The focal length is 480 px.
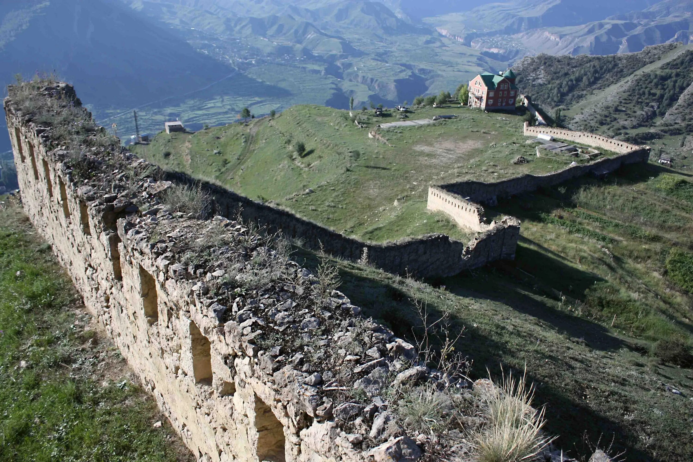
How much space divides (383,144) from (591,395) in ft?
111

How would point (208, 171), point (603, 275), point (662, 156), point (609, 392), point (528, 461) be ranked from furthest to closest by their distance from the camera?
point (662, 156) > point (208, 171) > point (603, 275) > point (609, 392) > point (528, 461)

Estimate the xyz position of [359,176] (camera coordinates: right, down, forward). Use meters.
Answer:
(0.88, -3.78, 33.19)

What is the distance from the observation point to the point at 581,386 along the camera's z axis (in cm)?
1001

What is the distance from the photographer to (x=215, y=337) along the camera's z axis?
5.25 m

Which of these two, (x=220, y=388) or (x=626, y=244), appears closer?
(x=220, y=388)

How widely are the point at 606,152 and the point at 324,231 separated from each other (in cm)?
3010

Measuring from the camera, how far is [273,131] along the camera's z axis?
182 feet

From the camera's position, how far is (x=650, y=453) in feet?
28.3

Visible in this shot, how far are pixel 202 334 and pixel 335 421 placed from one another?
2330 millimetres

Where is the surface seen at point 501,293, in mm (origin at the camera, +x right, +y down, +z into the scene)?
(5596, 2258, 17250)

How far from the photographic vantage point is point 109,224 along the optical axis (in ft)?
25.2

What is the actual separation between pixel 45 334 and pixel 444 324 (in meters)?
8.19

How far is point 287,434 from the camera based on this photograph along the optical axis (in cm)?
444

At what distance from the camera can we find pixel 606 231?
24656mm

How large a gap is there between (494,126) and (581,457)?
157 ft

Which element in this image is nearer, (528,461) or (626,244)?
(528,461)

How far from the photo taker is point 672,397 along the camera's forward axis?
36.4 feet

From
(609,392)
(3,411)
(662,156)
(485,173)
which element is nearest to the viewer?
(3,411)

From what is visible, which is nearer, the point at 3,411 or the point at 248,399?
the point at 248,399

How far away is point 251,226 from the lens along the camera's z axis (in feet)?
23.5

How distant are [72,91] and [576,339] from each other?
700 inches

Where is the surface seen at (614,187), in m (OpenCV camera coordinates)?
(16.79, -2.70, 29.88)
